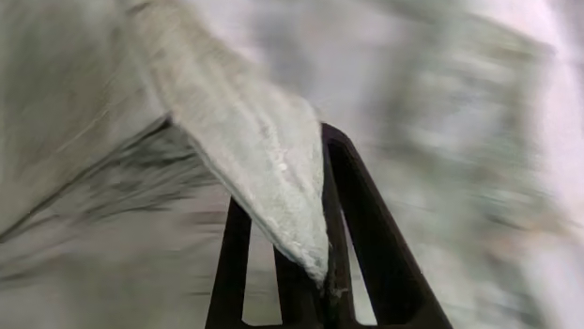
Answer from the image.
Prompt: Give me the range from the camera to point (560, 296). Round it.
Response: About 53 centimeters

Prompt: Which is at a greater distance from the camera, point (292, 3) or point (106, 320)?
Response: Point (292, 3)

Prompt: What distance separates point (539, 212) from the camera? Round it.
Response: About 51 centimeters

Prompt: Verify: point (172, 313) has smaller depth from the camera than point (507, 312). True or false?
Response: True

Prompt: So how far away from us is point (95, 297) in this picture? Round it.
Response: About 23 centimeters

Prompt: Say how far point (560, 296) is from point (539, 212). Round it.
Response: About 8 centimeters

